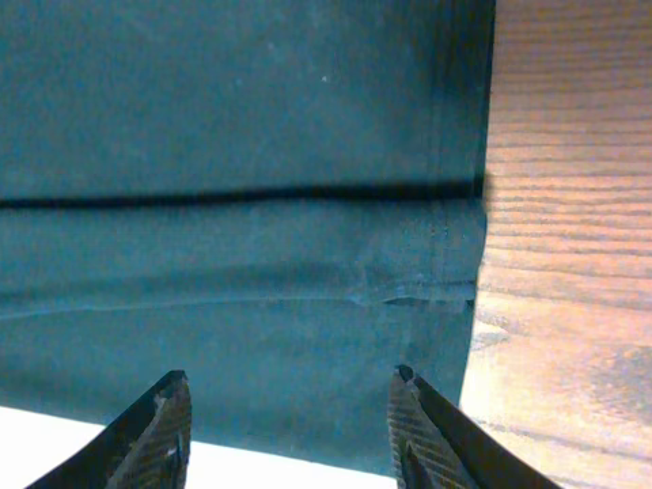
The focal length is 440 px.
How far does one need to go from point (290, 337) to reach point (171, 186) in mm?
95

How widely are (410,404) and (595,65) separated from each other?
0.532 feet

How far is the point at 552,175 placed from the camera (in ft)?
0.616

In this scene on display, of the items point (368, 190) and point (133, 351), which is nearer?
point (368, 190)

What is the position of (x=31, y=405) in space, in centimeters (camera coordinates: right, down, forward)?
(-18.1, 9.9, 25.5)

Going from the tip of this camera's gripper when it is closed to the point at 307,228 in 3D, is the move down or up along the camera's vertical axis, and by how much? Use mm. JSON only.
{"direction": "up", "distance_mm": 42}

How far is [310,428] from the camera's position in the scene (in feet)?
0.760

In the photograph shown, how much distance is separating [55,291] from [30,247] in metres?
0.027

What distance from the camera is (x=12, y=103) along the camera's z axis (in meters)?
0.209

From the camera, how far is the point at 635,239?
19.0 centimetres

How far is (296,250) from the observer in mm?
206

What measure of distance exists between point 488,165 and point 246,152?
105 millimetres

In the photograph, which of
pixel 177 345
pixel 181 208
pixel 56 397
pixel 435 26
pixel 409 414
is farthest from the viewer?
pixel 56 397

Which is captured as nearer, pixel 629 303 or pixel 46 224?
pixel 629 303

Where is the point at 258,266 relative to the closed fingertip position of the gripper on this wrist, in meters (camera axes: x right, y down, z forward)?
(-0.024, -0.024, 0.116)

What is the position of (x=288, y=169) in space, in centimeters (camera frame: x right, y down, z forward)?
(-1.7, -3.4, 20.0)

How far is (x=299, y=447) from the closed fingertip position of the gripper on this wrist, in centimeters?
15.9

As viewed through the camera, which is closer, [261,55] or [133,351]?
[261,55]

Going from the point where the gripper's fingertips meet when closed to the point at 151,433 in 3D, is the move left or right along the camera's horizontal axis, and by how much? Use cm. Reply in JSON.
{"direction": "left", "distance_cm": 2.0}

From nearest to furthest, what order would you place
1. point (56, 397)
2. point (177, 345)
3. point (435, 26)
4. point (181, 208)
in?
point (435, 26) → point (181, 208) → point (177, 345) → point (56, 397)

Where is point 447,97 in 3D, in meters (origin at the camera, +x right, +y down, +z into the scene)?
(0.049, -0.060, 0.185)

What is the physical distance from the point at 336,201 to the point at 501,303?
0.087 m

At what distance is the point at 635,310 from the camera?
0.197 m

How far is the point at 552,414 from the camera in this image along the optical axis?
0.213 meters

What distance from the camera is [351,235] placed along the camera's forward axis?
20.1cm

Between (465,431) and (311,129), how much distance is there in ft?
0.492

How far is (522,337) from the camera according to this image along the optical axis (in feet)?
0.675
